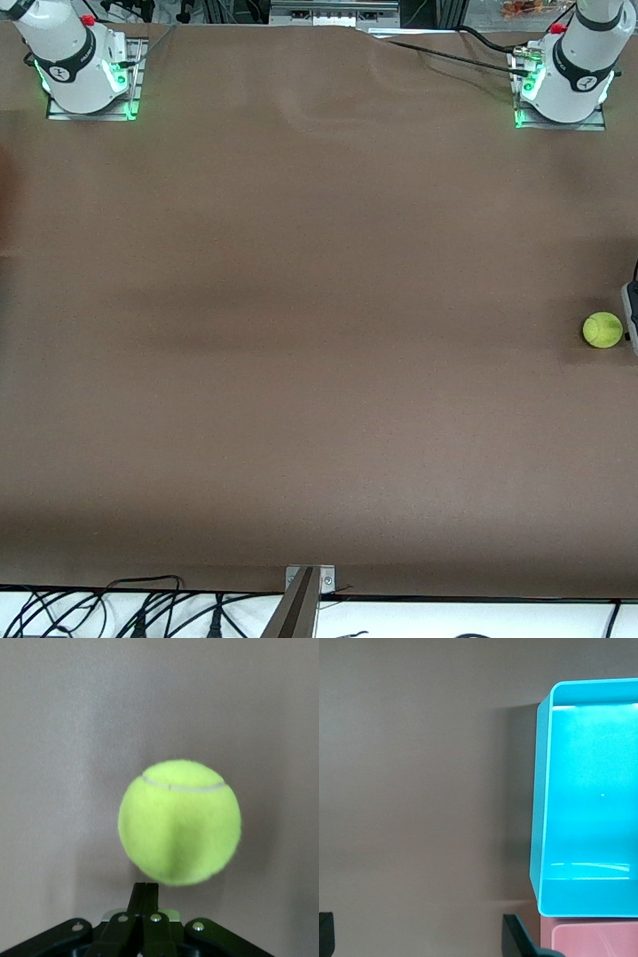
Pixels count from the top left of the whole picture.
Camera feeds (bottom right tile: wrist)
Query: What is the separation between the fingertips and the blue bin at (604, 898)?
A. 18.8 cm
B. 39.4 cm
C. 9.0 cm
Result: B
